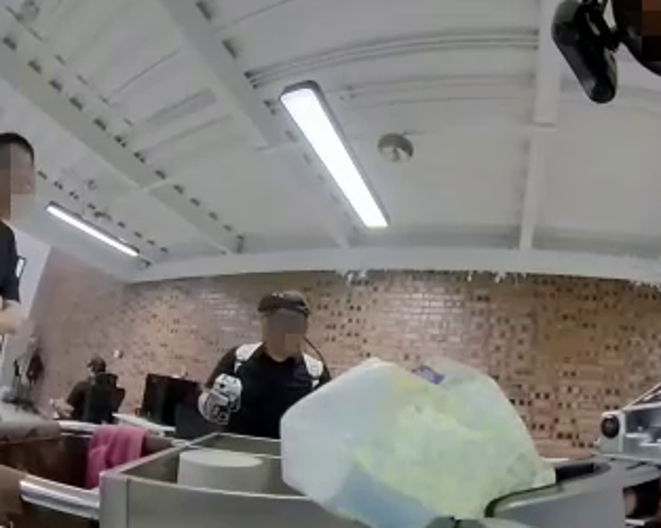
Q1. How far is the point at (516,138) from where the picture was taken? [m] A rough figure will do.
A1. Around 1.54 m.

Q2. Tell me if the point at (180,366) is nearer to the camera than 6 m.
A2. Yes.

